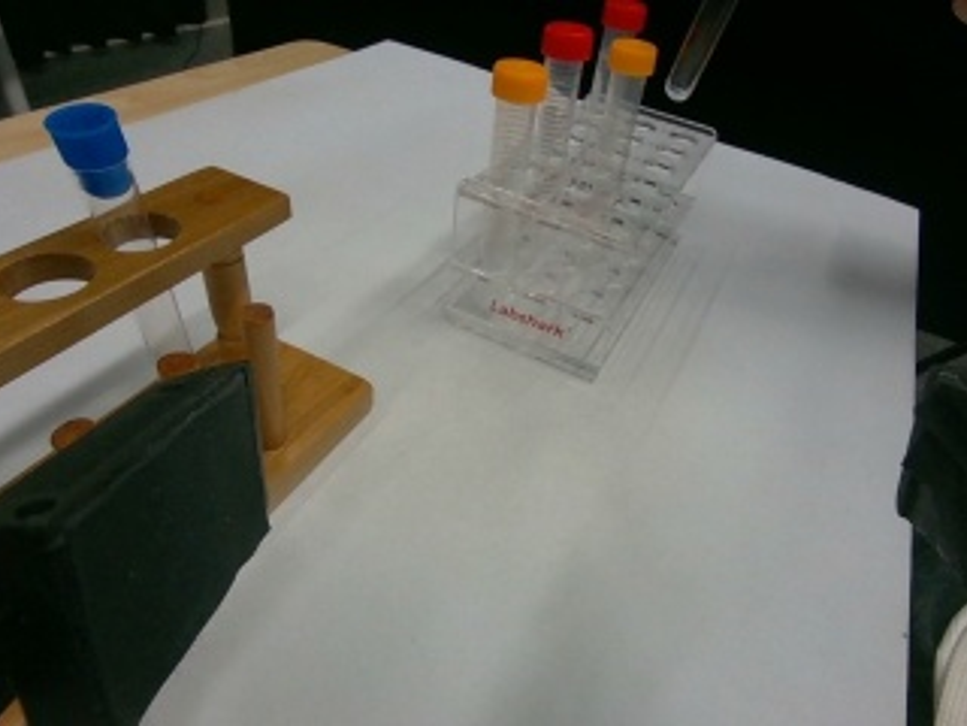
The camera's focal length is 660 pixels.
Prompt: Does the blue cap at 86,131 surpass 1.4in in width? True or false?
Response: false

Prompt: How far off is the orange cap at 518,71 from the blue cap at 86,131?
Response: Approximately 5.8in.

